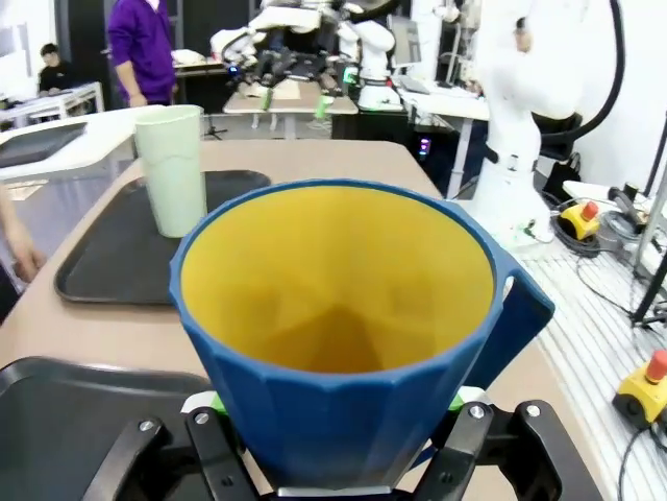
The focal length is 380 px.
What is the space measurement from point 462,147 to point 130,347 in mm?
1890

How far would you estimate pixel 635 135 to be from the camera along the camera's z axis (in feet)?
6.588

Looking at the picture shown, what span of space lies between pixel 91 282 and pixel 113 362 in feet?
0.447

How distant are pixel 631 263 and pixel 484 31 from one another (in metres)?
4.023

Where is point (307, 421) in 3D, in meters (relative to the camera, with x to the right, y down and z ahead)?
(-0.005, 0.030, 0.064)

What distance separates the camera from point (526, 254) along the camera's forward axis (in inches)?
28.96

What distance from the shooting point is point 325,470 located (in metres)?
0.078

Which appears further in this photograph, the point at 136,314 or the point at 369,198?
the point at 136,314

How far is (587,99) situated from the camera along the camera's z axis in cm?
254.5

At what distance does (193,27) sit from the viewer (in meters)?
3.596

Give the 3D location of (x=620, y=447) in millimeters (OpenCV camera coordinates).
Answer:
(393, 260, 358)

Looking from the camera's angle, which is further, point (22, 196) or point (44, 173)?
point (22, 196)

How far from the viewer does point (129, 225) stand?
49.0 cm

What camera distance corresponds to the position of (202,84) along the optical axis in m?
3.767

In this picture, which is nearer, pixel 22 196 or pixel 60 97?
pixel 22 196

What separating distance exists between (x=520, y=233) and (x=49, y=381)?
82.8cm

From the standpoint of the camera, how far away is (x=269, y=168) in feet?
2.246

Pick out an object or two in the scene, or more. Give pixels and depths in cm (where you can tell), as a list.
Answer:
- tumbler [172, 168]: 41.3 cm
- mug [334, 346]
